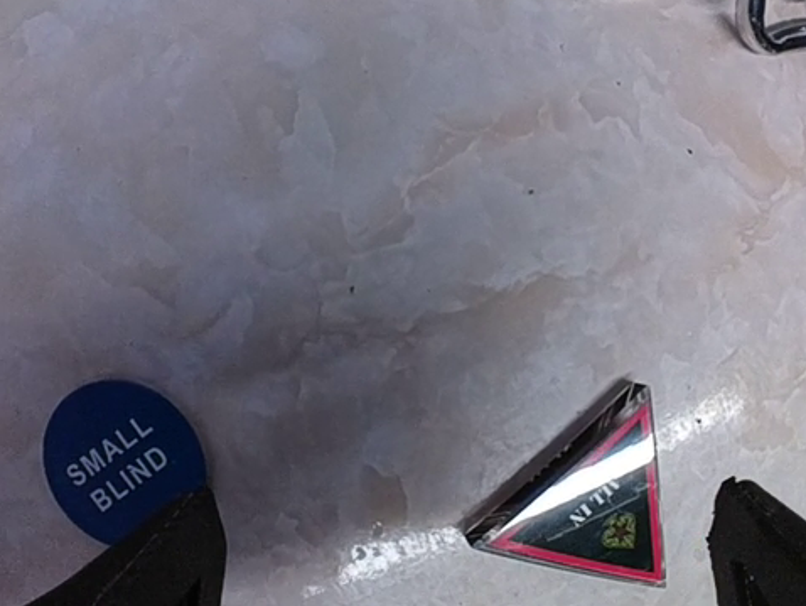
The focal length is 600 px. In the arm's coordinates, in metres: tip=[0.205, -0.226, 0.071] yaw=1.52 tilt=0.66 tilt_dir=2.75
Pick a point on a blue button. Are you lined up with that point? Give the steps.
Blue button: at (123, 454)
Going straight down, the gripper lands at: (404, 453)
Offset right in the picture ≈ -0.078 m
Offset up in the picture ≈ -0.001 m
Picture right, in the arm's axes = (cos(yaw), sin(yaw)) = (cos(1.52), sin(1.52)) = (0.051, 0.999)
Picture up, in the arm's axes = (-sin(yaw), cos(yaw)) = (-0.999, 0.051)
Move = offset right · picture right + offset up · picture up = -0.078 · (0.051, 0.999) + (-0.001) · (-0.999, 0.051) = (-0.003, -0.078) m
New position = tip + move = (0.205, -0.226) + (-0.003, -0.078) = (0.202, -0.304) m
Distance to move = √((-0.003)² + (-0.078)²) = 0.078 m
Lined up (within 0.02 m)? 0.078 ≥ 0.02, so no
